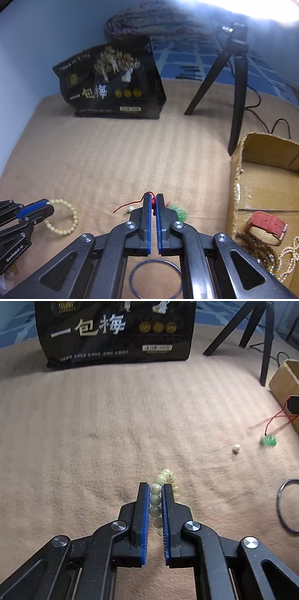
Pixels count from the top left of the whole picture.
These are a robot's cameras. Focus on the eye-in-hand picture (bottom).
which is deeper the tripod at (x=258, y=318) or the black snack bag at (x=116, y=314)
The tripod.
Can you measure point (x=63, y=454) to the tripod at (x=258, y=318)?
About 39.9 centimetres.
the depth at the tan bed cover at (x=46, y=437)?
About 19.2 centimetres.
